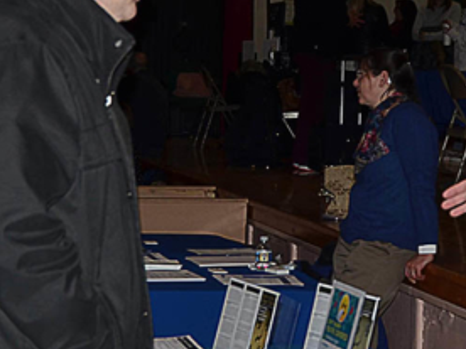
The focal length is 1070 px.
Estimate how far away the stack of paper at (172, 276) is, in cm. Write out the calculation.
Endpoints: (146, 276), (204, 276)
Real span ≈ 20.1 cm
Span in the image = 204 − 146 = 58 px
Depth = focal length × real span / span in the image = 1070 × 20.1 / 58 = 370.8 cm
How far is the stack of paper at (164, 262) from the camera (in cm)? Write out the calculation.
Endpoints: (144, 263), (181, 264)
Real span ≈ 14.0 cm
Span in the image = √((181 − 144)² + (264 − 263)²) = 37 px
Depth = focal length × real span / span in the image = 1070 × 14.0 / 37 = 404.9 cm
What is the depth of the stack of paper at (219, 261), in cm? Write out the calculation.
Endpoints: (186, 260), (254, 258)
Real span ≈ 26.0 cm
Span in the image = √((254 − 186)² + (260 − 258)²) = 68 px
Depth = focal length × real span / span in the image = 1070 × 26.0 / 68 = 409.1 cm
